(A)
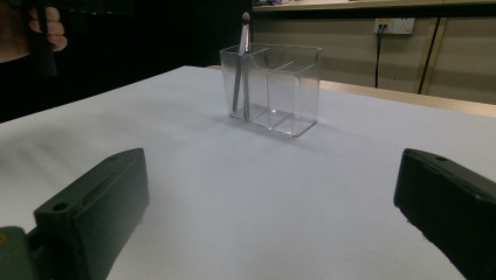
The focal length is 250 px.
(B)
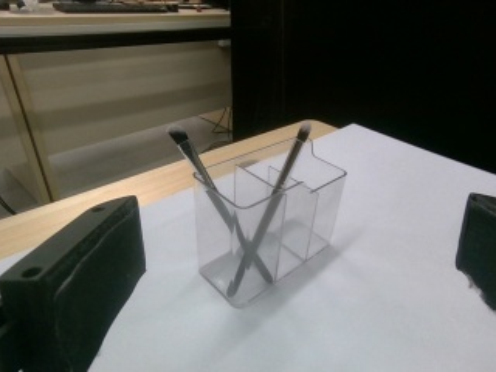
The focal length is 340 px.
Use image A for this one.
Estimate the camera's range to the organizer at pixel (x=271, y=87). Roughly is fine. Around 31 cm.
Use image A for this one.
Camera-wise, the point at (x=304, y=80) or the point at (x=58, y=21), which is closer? The point at (x=304, y=80).
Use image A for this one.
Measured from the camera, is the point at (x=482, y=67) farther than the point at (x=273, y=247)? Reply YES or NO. YES.
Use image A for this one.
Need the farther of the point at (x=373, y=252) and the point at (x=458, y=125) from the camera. The point at (x=458, y=125).
